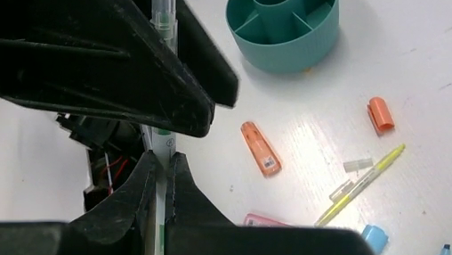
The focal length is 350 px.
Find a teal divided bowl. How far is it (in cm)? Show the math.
Position in the image: (282, 11)
Endpoints: (226, 16), (338, 16)
Size in pixels = 338 - 226 = 112 px
True size ≈ 14.9 cm
Distance = focal length · true size / size in pixels = 350 · 14.9 / 112 = 46.6 cm
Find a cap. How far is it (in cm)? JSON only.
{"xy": [373, 234], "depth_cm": 37.9}
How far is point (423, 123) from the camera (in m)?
0.418
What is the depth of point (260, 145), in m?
0.481
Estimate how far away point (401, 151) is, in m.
0.414
